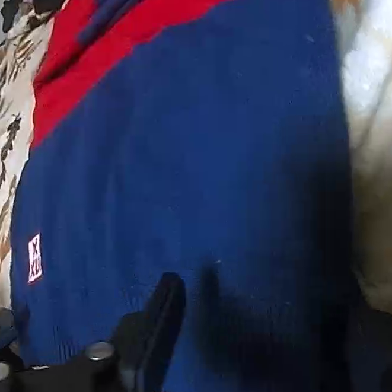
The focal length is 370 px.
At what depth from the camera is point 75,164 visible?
26.1cm

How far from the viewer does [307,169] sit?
0.118 m

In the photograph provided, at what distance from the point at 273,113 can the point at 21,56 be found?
2.573 feet

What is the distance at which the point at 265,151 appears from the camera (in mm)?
131

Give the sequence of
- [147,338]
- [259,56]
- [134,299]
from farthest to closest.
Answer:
[134,299] > [259,56] > [147,338]

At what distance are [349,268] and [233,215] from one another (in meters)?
0.048

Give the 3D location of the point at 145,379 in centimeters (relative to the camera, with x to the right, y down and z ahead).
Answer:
(-1.3, 4.3, 7.7)

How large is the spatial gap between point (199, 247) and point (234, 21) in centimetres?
10.7

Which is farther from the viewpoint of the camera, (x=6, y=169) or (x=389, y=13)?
(x=6, y=169)

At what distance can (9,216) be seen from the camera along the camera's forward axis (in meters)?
0.439

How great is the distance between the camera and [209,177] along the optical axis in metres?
0.151

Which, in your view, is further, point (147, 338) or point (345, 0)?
point (345, 0)

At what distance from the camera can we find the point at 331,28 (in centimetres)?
12.2

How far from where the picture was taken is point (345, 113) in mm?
114

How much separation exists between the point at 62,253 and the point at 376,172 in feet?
0.715

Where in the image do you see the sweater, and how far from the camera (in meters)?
(187,121), 0.170 meters

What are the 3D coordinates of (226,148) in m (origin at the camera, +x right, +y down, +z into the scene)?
(0.012, -0.019, 0.147)

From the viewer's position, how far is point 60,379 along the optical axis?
73 millimetres
